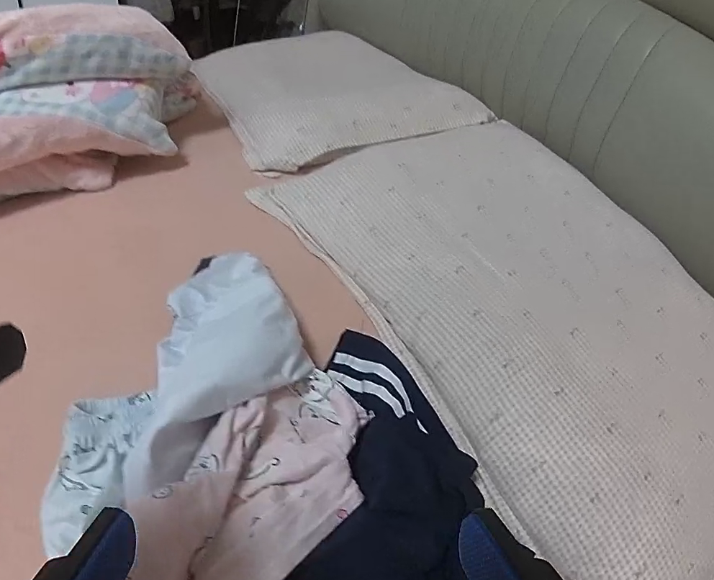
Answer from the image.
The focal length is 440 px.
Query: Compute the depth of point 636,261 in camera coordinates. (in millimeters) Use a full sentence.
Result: In this image, the depth of point 636,261 is roughly 476 mm.
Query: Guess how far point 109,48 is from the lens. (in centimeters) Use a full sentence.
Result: Looking through the camera, point 109,48 is about 54.7 cm away.
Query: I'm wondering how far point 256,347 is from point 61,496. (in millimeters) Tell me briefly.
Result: Straight-line distance, point 61,496 to point 256,347: 216 mm.
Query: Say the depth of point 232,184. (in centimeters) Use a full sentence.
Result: Seen from the camera, point 232,184 lies at a depth of 63.7 cm.
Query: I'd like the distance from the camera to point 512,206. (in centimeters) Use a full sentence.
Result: Seen from the camera, point 512,206 lies at a depth of 54.5 cm.
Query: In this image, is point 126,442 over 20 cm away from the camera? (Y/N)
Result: Y
